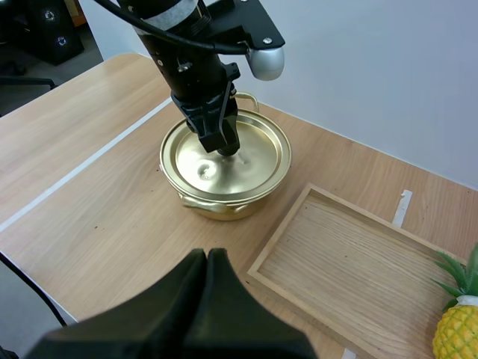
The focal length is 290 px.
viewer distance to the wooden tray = 34 cm
